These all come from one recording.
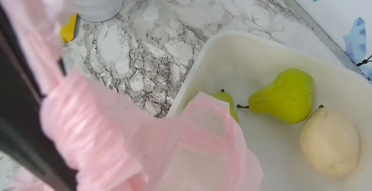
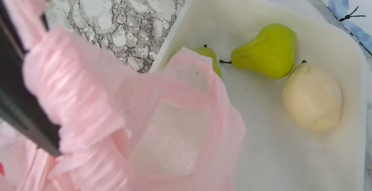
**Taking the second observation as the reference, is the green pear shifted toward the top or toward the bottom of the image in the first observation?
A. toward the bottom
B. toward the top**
A

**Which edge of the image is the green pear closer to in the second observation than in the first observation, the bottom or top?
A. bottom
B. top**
B

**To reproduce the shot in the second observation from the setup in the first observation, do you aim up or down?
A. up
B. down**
B

